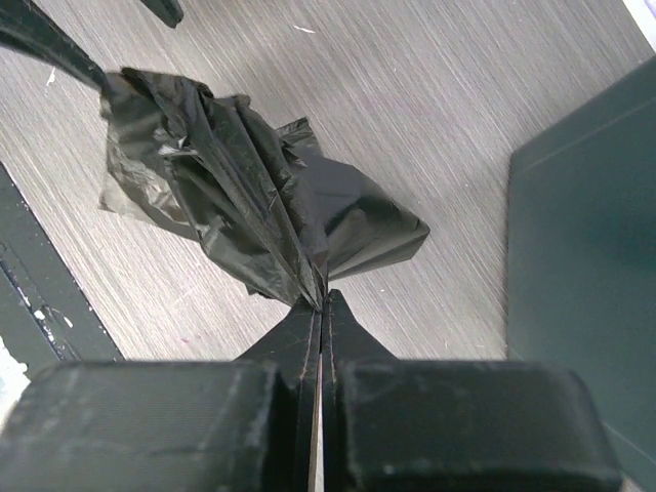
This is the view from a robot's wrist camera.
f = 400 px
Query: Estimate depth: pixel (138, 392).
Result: 3.3 cm
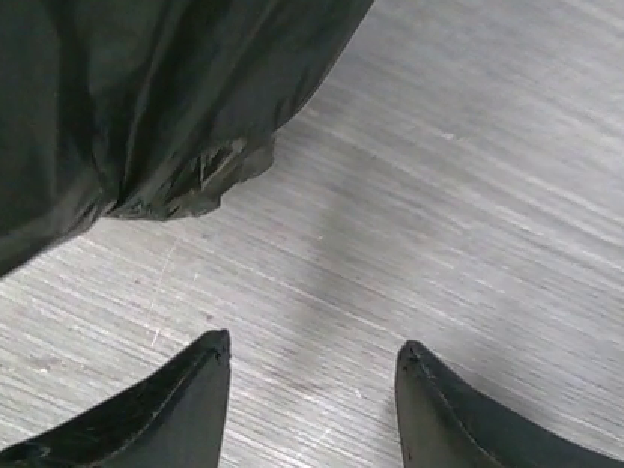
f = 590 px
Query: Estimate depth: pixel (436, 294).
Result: 24.6 cm
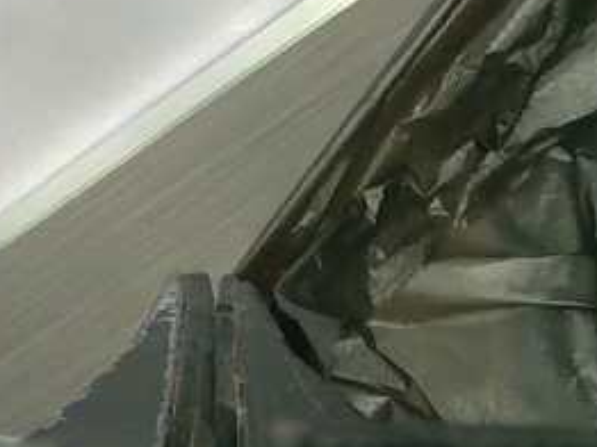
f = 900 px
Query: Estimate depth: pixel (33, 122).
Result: 61.7 cm
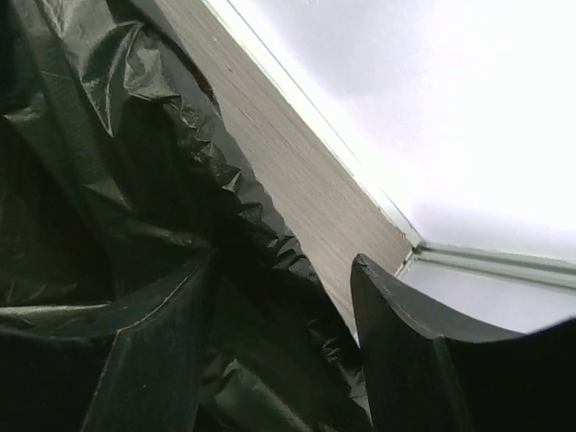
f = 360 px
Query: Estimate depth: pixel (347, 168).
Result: 53.8 cm
